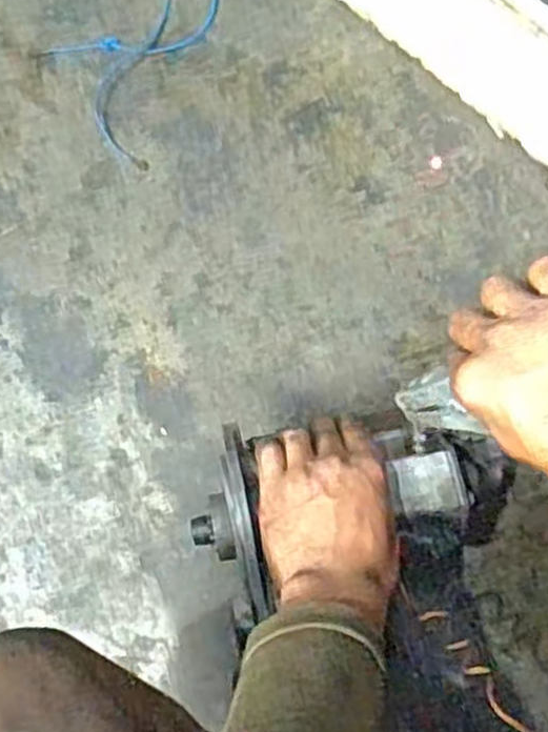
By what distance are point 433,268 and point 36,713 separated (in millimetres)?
497

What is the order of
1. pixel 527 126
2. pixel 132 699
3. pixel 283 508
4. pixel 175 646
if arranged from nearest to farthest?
pixel 132 699 → pixel 283 508 → pixel 175 646 → pixel 527 126

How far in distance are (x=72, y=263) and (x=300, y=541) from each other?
34.7 centimetres

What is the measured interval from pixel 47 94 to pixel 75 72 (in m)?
0.03

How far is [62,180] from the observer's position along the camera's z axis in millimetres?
715

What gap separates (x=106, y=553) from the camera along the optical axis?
0.64 m

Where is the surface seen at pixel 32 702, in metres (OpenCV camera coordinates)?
(-0.097, 0.134, 0.324)

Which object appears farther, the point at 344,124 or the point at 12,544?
the point at 344,124

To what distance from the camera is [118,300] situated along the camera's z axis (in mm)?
690

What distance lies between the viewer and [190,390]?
0.67 m

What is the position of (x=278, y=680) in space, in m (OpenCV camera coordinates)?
(0.001, 0.137, 0.359)

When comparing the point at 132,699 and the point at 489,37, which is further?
the point at 489,37

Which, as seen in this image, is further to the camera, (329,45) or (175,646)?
(329,45)

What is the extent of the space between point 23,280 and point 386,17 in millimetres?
393

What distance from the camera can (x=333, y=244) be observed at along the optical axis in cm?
70.6

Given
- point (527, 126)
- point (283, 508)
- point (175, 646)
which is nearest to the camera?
point (283, 508)

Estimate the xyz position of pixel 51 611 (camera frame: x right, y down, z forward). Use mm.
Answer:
(-175, 192, 635)

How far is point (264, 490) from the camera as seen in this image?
512 mm

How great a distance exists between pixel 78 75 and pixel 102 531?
1.334ft

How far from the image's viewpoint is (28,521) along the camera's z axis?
0.65 metres

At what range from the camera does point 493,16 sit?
62.3 centimetres

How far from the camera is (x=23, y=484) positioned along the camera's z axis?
0.66m

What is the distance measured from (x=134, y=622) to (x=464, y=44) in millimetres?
533
